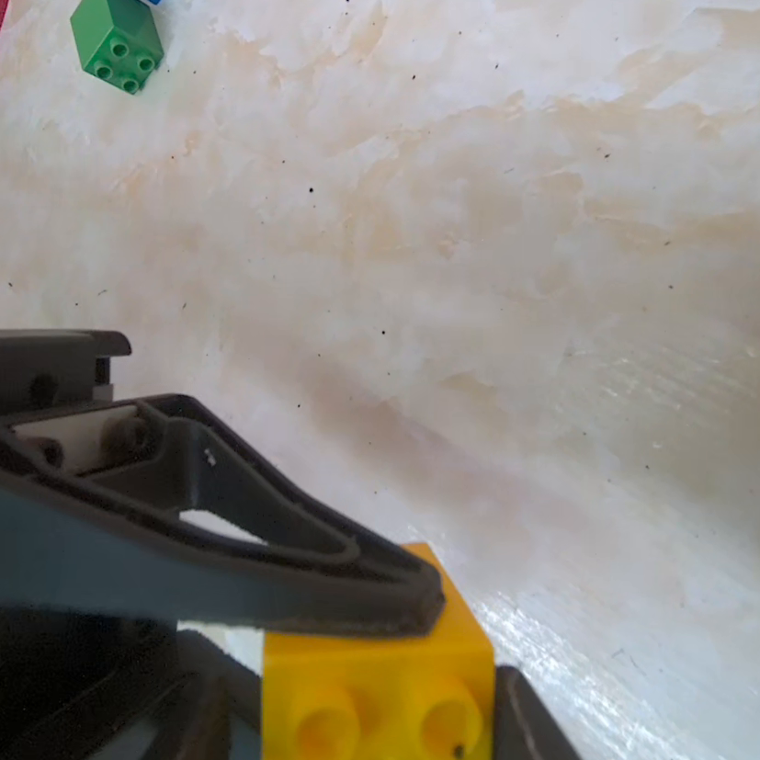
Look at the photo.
- the green brick at column 116, row 24 depth (centimeters): 32.4
- the green brick at column 116, row 24 width, estimated (centimeters): 5.3
- the joined block at column 373, row 709 distance to camera (centimeters): 8.2
